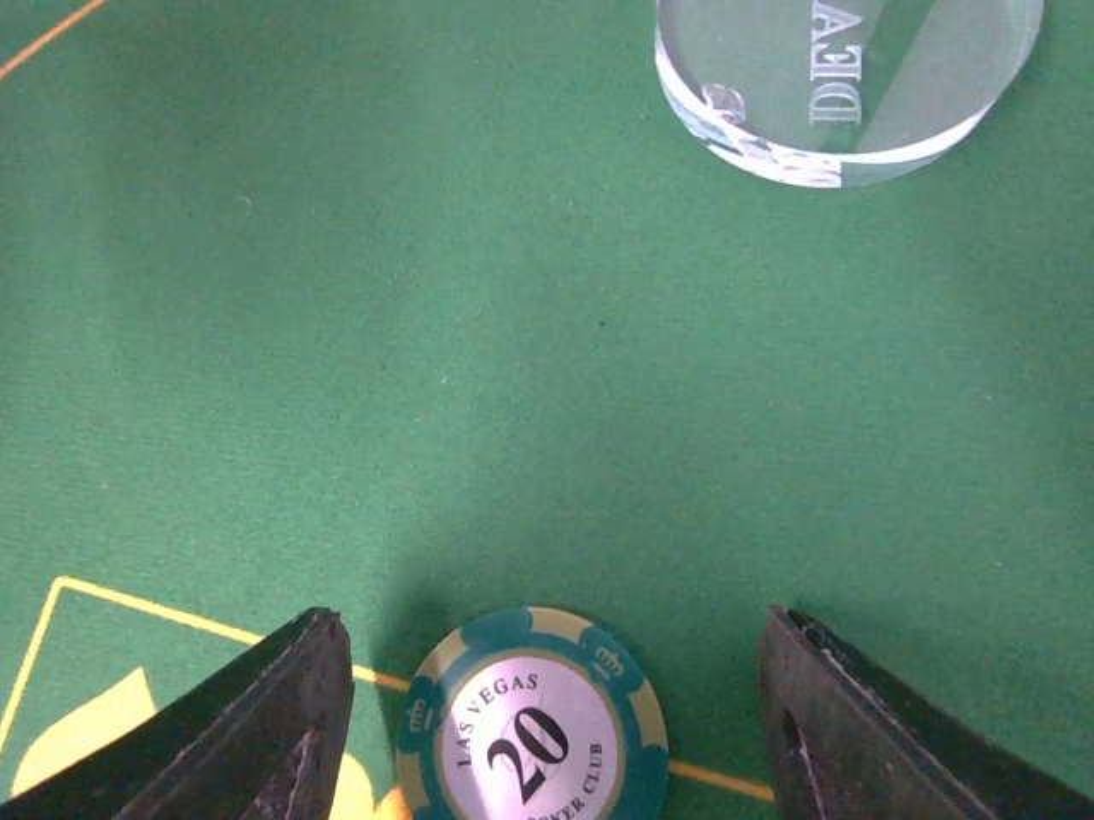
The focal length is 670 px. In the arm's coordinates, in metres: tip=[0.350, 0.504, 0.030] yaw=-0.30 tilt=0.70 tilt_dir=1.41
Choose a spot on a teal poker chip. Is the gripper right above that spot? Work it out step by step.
Teal poker chip: at (534, 721)
Going straight down, the gripper lands at: (557, 648)
Error right in the picture ≈ -0.004 m
Error up in the picture ≈ -0.011 m
Picture right, in the arm's axes = (cos(yaw), sin(yaw)) = (cos(-0.30), sin(-0.30)) = (0.955, -0.296)
Picture up, in the arm's axes = (-sin(yaw), cos(yaw)) = (0.296, 0.955)
Move = error right * picture right + error up * picture up = -0.004 * (0.955, -0.296) + (-0.011) * (0.296, 0.955) = (-0.007, -0.009) m
New position = tip + move = (0.350, 0.504) + (-0.007, -0.009) = (0.343, 0.495) m
Length of the move = sqrt((-0.007)^2 + (-0.009)^2) = 0.011 m
Lined up (within 0.02 m)? 0.011 < 0.02, so yes
